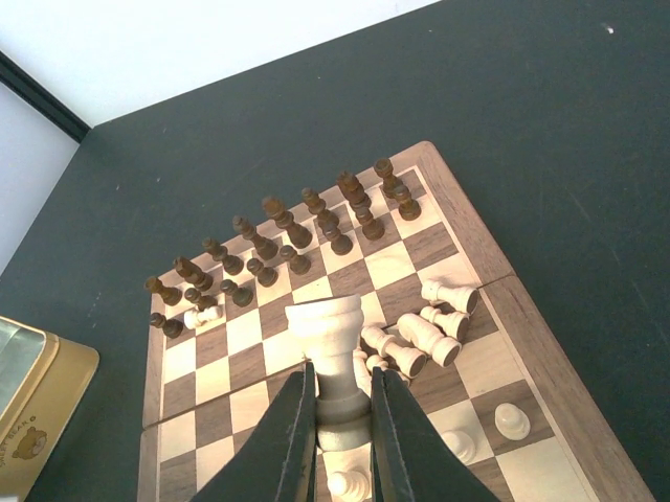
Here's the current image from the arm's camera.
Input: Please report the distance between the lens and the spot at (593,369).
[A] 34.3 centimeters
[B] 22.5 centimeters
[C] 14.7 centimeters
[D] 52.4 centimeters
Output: [B] 22.5 centimeters
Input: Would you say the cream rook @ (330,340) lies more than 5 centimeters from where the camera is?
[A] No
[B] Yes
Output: [B] Yes
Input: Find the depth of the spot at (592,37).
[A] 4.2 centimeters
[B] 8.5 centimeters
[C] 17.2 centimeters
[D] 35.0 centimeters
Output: [D] 35.0 centimeters
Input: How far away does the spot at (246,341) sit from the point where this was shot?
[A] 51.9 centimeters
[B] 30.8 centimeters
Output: [B] 30.8 centimeters
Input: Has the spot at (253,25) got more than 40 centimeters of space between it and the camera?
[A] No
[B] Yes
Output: [B] Yes
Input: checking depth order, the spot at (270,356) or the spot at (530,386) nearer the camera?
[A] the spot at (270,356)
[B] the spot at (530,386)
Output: [B] the spot at (530,386)
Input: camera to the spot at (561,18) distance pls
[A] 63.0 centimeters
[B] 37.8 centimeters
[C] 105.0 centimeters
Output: [B] 37.8 centimeters
